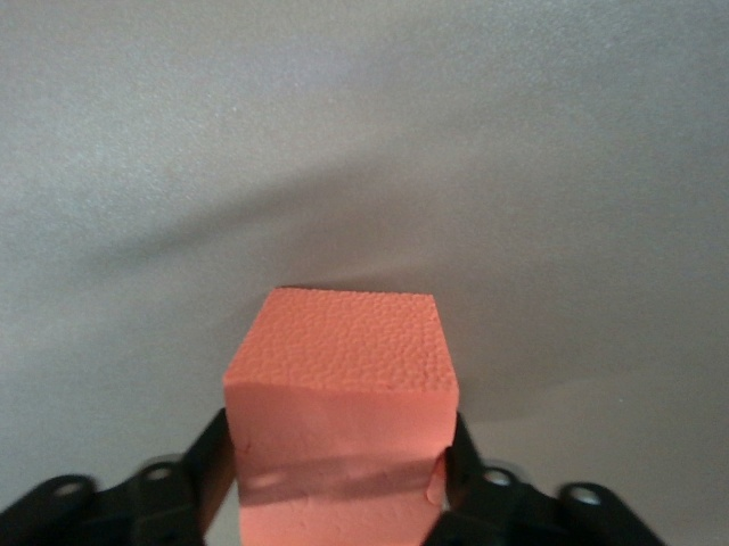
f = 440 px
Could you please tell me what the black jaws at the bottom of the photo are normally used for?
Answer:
They are normally used for gripping and holding objects.
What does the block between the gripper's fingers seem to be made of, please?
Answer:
It looks like foam
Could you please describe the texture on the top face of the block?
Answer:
Bumpy and pebbled
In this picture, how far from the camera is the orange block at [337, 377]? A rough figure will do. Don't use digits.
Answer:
Eleven centimetres
